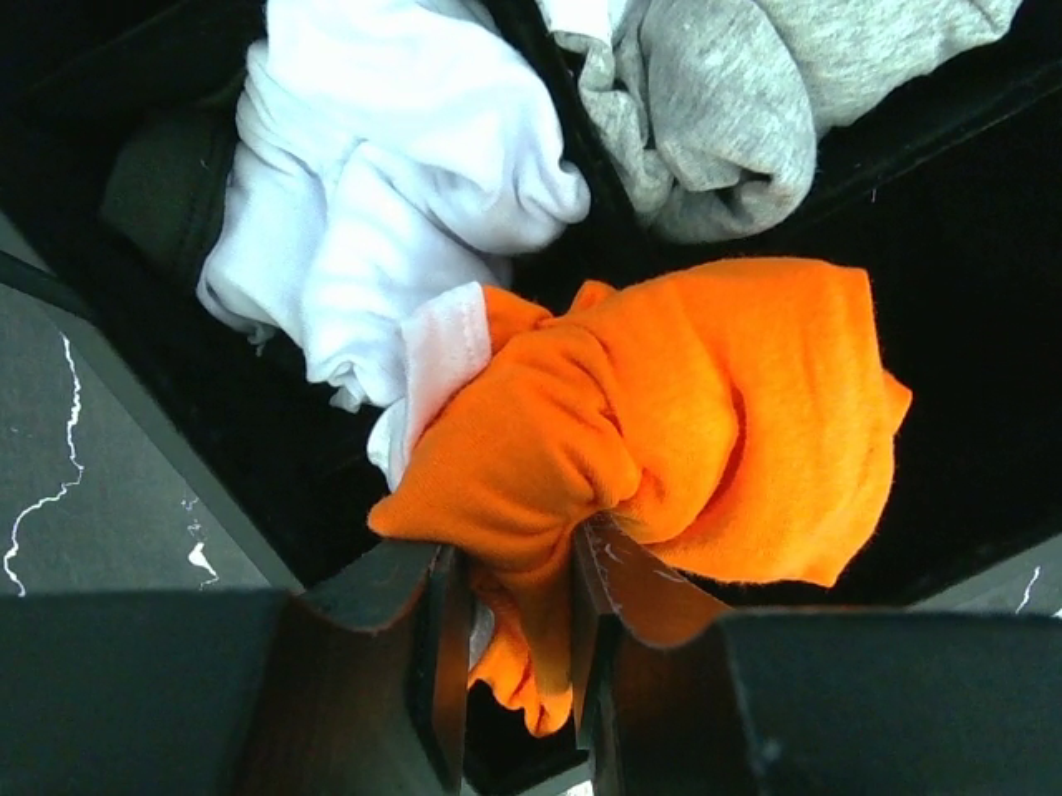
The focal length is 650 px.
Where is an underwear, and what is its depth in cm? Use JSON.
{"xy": [697, 415], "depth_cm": 10.6}
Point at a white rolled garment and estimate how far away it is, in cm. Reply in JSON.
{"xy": [390, 183], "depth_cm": 12.5}
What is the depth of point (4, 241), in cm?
9.7
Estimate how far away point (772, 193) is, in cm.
10.9
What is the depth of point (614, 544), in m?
0.097
